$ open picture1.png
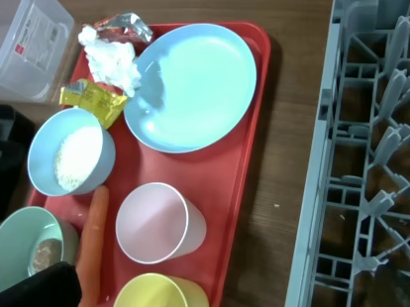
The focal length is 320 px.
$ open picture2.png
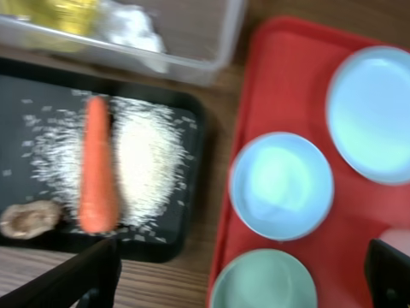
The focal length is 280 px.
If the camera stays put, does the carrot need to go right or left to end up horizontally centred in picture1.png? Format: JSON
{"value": "right"}
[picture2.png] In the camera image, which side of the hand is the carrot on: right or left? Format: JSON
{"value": "left"}
